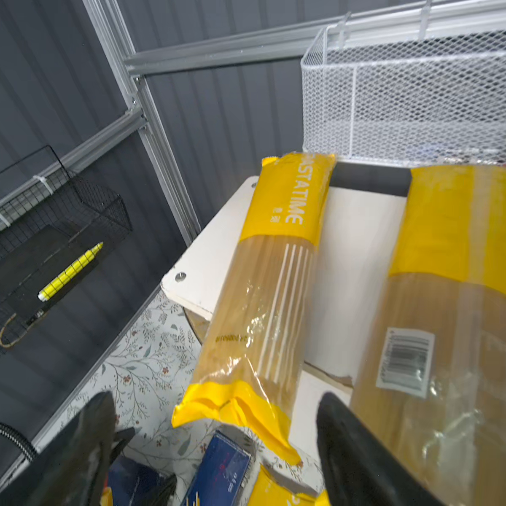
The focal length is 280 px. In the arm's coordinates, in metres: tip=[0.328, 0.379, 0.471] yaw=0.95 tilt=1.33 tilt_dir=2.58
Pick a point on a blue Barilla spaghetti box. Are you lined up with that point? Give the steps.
Blue Barilla spaghetti box: at (214, 489)
Where the gripper would land, going straight down: (250, 468)
Offset right in the image ≈ -0.111 m
Offset up in the image ≈ 0.059 m, after correcting for the viewing angle (in raw pixels, the point is below the landing spot)
Image right, in the arm's axes = (cos(yaw), sin(yaw)) = (cos(0.95), sin(0.95)) = (0.582, 0.813)
Image up, in the arm's axes = (-sin(yaw), cos(yaw)) = (-0.813, 0.582)
Move = offset right * image right + offset up * image up = -0.111 * (0.582, 0.813) + 0.059 * (-0.813, 0.582) = (-0.113, -0.056) m
Target = tip + move = (0.328, 0.379) + (-0.113, -0.056) = (0.215, 0.323) m
Distance to move = sqrt((-0.113)^2 + (-0.056)^2) = 0.126 m
Lined up (within 0.02 m)? 0.126 >= 0.02, so no
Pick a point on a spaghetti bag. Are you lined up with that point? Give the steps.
Spaghetti bag: at (442, 388)
Where the gripper would land, going straight down: (250, 468)
Offset right in the image ≈ 0.101 m
Offset up in the image ≈ 0.024 m
Image right, in the arm's axes = (cos(yaw), sin(yaw)) = (cos(0.95), sin(0.95)) = (0.582, 0.813)
Image up, in the arm's axes = (-sin(yaw), cos(yaw)) = (-0.813, 0.582)
Move = offset right * image right + offset up * image up = 0.101 * (0.582, 0.813) + 0.024 * (-0.813, 0.582) = (0.039, 0.096) m
Target = tip + move = (0.328, 0.379) + (0.039, 0.096) = (0.367, 0.475) m
Distance to move = sqrt(0.039^2 + 0.096^2) = 0.104 m
Lined up (within 0.02 m)? 0.104 >= 0.02, so no
